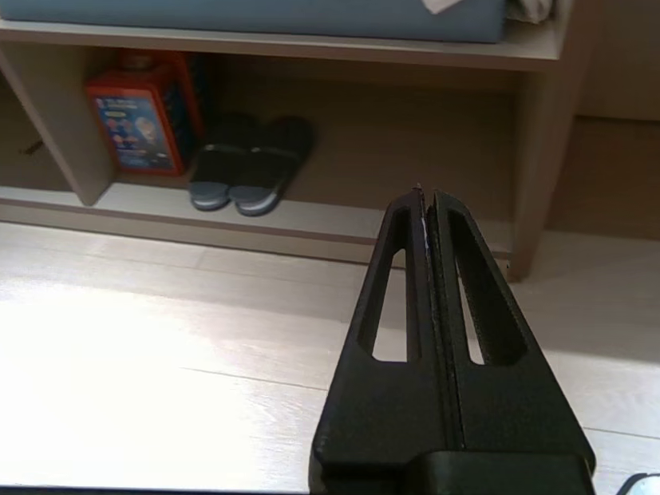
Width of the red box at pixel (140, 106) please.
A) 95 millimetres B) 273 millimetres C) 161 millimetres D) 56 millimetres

C

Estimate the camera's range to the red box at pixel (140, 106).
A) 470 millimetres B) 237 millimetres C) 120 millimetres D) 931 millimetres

D

